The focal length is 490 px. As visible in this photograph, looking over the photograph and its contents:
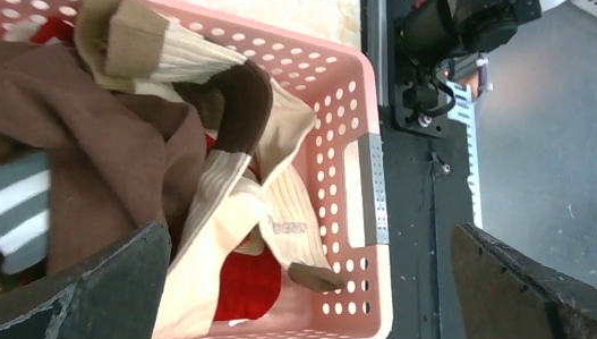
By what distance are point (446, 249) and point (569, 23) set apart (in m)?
0.438

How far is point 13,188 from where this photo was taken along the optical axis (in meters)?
0.230

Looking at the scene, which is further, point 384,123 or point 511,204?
point 511,204

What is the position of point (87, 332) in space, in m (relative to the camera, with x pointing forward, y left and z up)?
(0.096, 0.041, -0.032)

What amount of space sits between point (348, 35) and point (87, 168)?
311 millimetres

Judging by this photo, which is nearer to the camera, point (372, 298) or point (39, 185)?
point (39, 185)

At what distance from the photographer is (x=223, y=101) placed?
0.345 meters

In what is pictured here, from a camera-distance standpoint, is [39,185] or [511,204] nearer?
[39,185]

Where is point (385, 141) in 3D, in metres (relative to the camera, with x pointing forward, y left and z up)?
(0.464, -0.083, 0.027)

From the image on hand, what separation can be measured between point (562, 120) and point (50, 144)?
0.600 meters

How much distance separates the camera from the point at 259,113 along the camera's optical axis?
0.981 feet

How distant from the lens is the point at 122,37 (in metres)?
0.256

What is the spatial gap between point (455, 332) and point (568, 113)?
35.5 cm

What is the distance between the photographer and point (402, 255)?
1.448ft

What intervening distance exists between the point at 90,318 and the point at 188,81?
0.731 ft

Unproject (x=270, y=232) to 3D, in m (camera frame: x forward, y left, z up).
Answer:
(0.330, 0.019, -0.043)

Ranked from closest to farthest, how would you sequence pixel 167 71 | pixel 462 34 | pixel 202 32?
pixel 167 71 → pixel 202 32 → pixel 462 34

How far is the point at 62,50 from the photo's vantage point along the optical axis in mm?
266

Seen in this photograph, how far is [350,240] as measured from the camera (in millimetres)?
352

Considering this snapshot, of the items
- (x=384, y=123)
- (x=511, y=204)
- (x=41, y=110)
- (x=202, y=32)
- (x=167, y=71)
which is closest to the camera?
(x=41, y=110)

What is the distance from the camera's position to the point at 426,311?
17.21 inches

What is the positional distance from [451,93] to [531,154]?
6.12 inches

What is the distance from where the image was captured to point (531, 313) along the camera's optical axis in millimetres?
94
